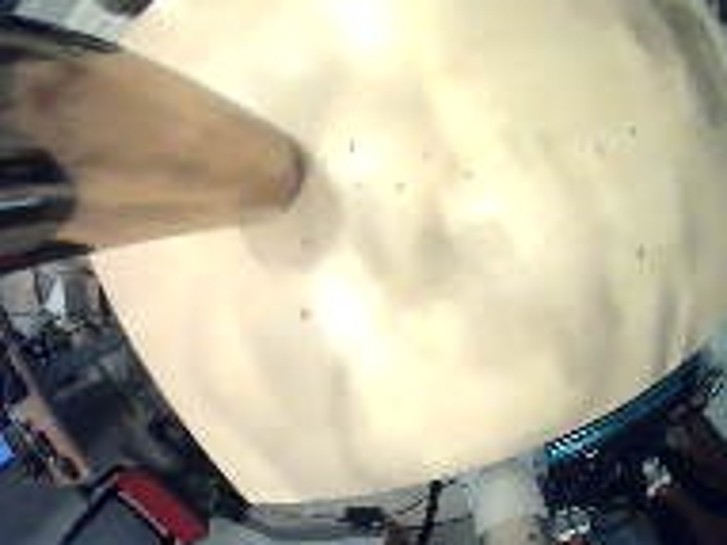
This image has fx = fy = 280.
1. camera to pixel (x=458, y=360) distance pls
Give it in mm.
Approximately 281mm
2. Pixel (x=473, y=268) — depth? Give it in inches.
Approximately 10.3in
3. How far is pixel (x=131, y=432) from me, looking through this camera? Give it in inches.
Approximately 53.7in
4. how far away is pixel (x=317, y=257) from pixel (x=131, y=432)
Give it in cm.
Approximately 218.3cm
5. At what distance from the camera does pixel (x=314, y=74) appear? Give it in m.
Approximately 0.237m
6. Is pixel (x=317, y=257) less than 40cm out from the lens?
Yes
